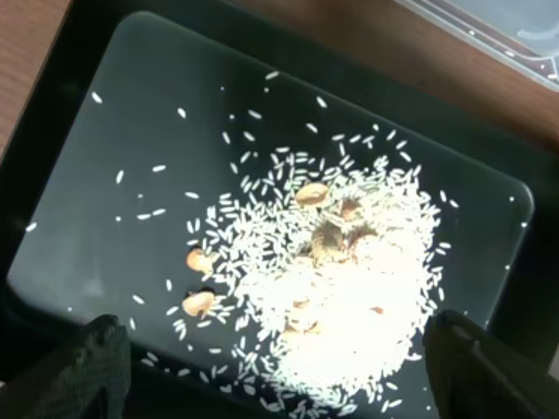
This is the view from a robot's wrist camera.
What forward distance along the approach axis separates the fingertips from the black tray at x=160, y=47 (m)? Answer: 0.174
How much lateral travel brings the tool tip in line with the black tray at x=160, y=47 (m)? Use signs: + is right. Answer: -0.056
